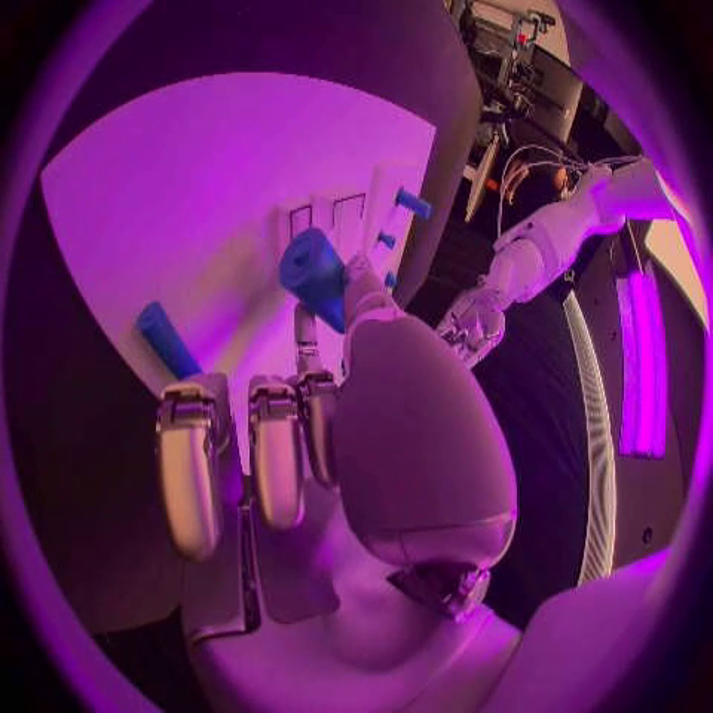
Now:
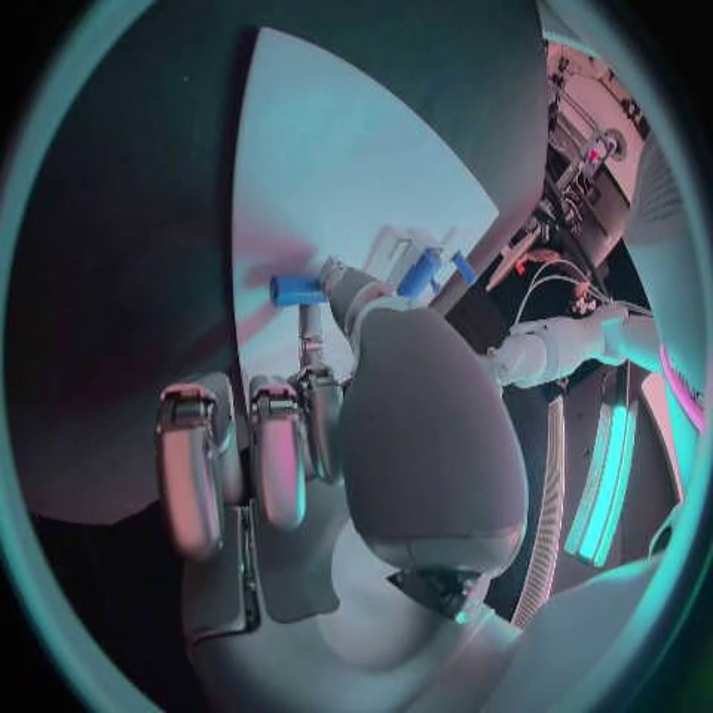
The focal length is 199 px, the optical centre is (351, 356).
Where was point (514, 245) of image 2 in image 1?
[478, 164]
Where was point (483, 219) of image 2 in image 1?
[417, 142]
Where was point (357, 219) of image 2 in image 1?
[229, 226]
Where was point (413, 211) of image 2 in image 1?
[305, 174]
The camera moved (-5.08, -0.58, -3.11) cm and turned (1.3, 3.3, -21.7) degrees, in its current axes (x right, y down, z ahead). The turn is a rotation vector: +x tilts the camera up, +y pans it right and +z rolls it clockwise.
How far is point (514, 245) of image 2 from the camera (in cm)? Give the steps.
Match in image 1: (478, 164)
Lens distortion: too large to triangulate
Estimated depth ≈ 115.1 cm
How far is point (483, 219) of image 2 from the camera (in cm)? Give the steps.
Match in image 1: (417, 142)
Lens distortion: too large to triangulate
Estimated depth ≈ 23.8 cm
